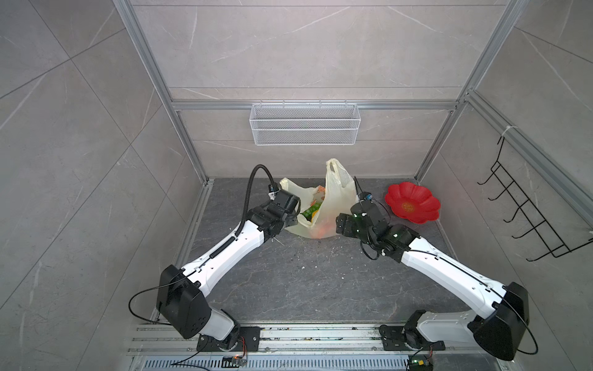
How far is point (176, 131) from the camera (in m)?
1.000
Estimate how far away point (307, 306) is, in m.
0.820
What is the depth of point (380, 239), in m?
0.552
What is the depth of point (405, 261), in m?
0.522
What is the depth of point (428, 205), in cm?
109.4
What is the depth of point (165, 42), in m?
0.769
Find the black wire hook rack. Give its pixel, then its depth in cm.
(557, 247), 59.2 cm
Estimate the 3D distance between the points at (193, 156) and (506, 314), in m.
1.216
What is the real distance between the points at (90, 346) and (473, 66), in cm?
150.3
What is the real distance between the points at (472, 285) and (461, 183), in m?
0.686
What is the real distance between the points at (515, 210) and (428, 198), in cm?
39.7
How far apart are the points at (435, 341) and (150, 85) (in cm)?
124.8
